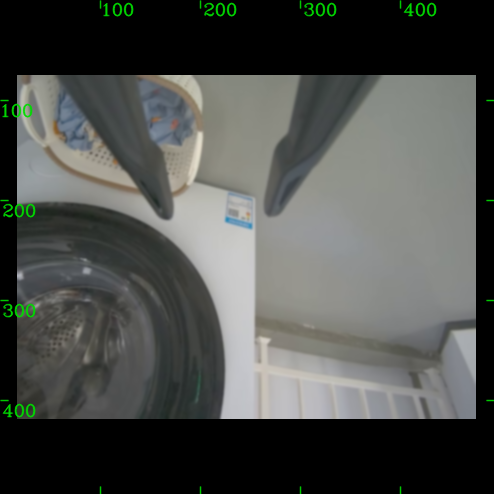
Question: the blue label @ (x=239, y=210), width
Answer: 6.3 centimetres

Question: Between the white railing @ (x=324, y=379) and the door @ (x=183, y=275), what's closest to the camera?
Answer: The door

